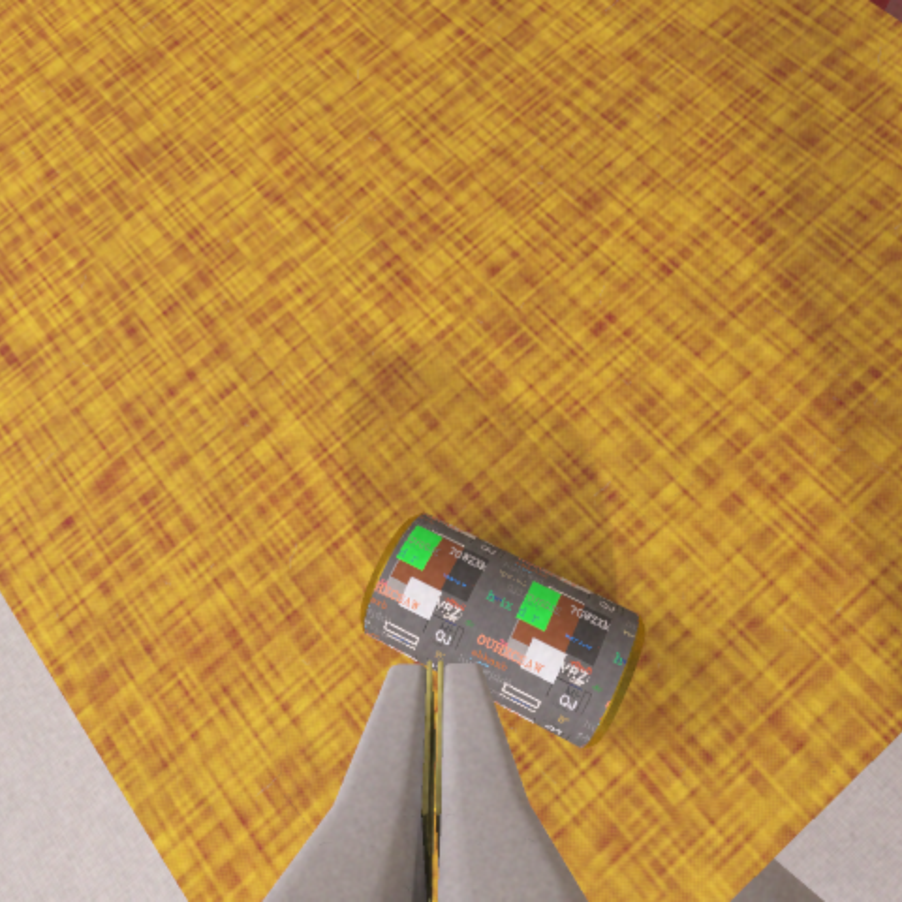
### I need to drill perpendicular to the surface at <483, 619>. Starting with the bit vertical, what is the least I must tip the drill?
3 deg.

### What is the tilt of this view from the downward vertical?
17 deg.

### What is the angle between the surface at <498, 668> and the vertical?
58 deg.

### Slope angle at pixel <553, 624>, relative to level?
17 deg.

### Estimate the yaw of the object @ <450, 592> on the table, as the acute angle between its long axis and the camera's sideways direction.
26 deg.

